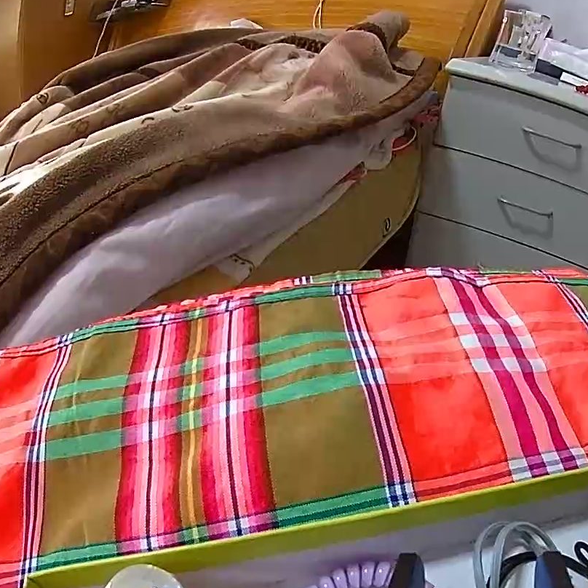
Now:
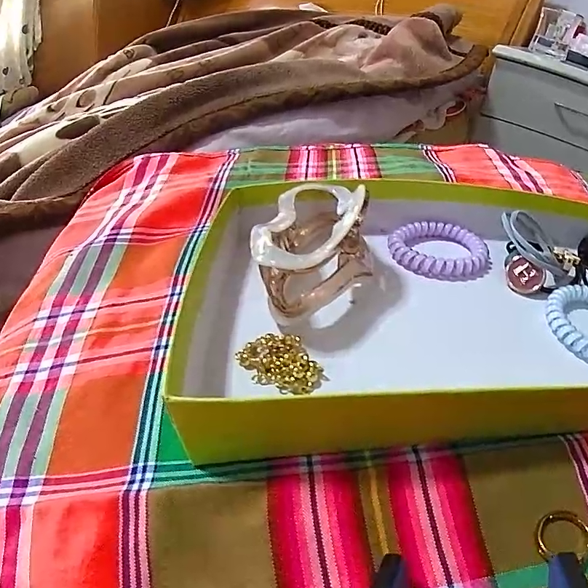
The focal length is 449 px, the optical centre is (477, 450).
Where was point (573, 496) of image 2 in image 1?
out of view
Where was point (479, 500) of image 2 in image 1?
out of view
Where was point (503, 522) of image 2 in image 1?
out of view
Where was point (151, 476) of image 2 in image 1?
out of view
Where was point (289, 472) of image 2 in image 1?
out of view
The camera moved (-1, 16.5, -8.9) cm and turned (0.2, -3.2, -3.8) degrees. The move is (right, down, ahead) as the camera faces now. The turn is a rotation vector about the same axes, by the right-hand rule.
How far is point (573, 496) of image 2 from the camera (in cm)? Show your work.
Match in image 1: out of view, so can't triangulate
Depth by eye ≈ 16.0 cm
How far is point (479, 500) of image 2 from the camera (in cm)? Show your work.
Match in image 1: out of view, so can't triangulate
Depth by eye ≈ 15.0 cm
